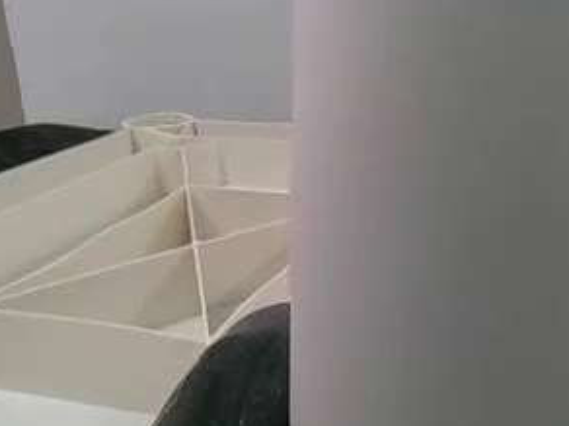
Looking at this photo, would you say the spot at pixel (271, 407) is nearer to the camera than the spot at pixel (186, 306)? Write 1 for yes and 0 for no.
Answer: 1
Which sits further from the lens, the spot at pixel (86, 329) or the spot at pixel (168, 325)? Use a full sentence.
Answer: Between the spot at pixel (86, 329) and the spot at pixel (168, 325), the one that lies farther from the camera is the spot at pixel (168, 325).
Which is nearer to us in this shot, the spot at pixel (525, 388) or the spot at pixel (32, 181)? Use a full sentence.
Answer: Of the spot at pixel (525, 388) and the spot at pixel (32, 181), the lower depth value goes to the spot at pixel (525, 388).
What is the distance between the spot at pixel (47, 207) and the spot at pixel (271, 407), measured point to point, in cm? A rough figure will do. Use a full sentence.
Answer: The estimated distance from the spot at pixel (271, 407) to the spot at pixel (47, 207) is 40 centimetres.
I need the actual distance from the spot at pixel (525, 388) to the spot at pixel (86, 329), not the on-screen one. Answer in cm. A rough figure will do. Use a full sentence.
Answer: The actual distance between the spot at pixel (525, 388) and the spot at pixel (86, 329) is close to 26 centimetres.
Depth to the spot at pixel (47, 207), please. Answer in cm. A rough figure will do. Use a full sentence.
Answer: Seen from the camera, the spot at pixel (47, 207) lies at a depth of 45 centimetres.
need distance the spot at pixel (32, 181) to the spot at pixel (186, 306)
Answer in cm. A rough figure will do. Use a full sentence.
Answer: The real-world distance between the spot at pixel (32, 181) and the spot at pixel (186, 306) is approximately 19 centimetres.
